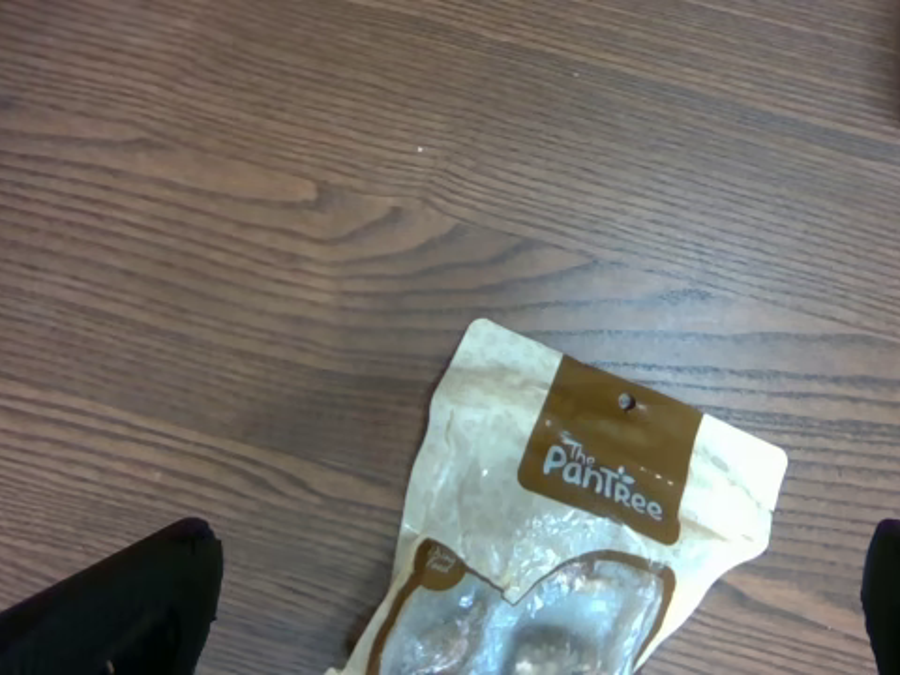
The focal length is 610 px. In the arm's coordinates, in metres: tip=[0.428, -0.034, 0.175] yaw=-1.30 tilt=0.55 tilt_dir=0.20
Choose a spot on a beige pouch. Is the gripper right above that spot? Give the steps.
Beige pouch: pixel (593, 495)
Where the gripper would land: (515, 455)
Gap right in the image ≈ 0.032 m
Gap up in the image ≈ -0.015 m
Image right, in the arm's axes = (cos(yaw), sin(yaw)) = (cos(-1.30), sin(-1.30)) = (0.267, -0.964)
Image up, in the arm's axes = (-sin(yaw), cos(yaw)) = (0.964, 0.267)
Move = gap right * image right + gap up * image up = 0.032 * (0.267, -0.964) + (-0.015) * (0.964, 0.267) = (-0.006, -0.035) m
New position = tip + move = (0.428, -0.034) + (-0.006, -0.035) = (0.422, -0.069) m
Length of the move = sqrt((-0.006)^2 + (-0.035)^2) = 0.036 m
Lined up (within 0.02 m)? 0.036 >= 0.02, so no
